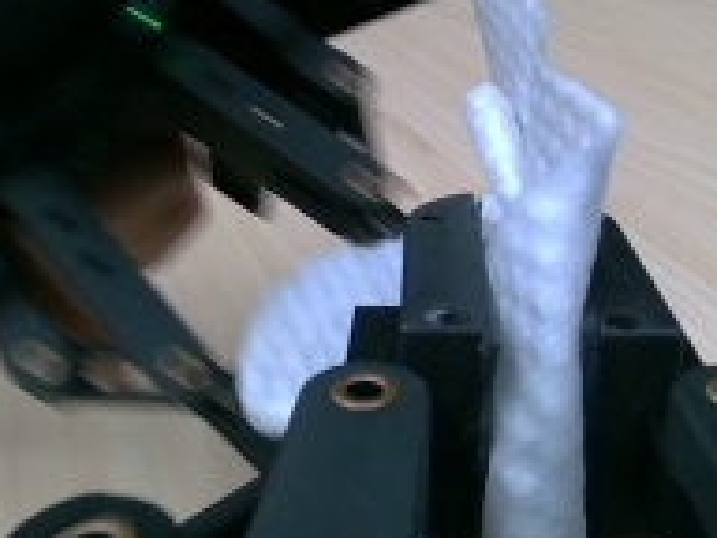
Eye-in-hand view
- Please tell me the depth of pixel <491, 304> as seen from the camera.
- Around 0.084 metres.
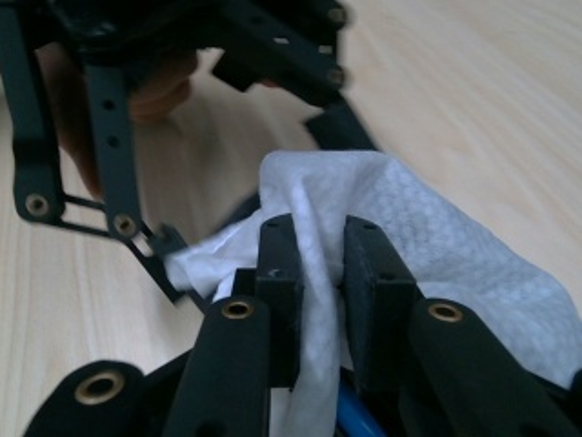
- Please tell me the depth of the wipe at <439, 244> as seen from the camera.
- Around 0.102 metres.
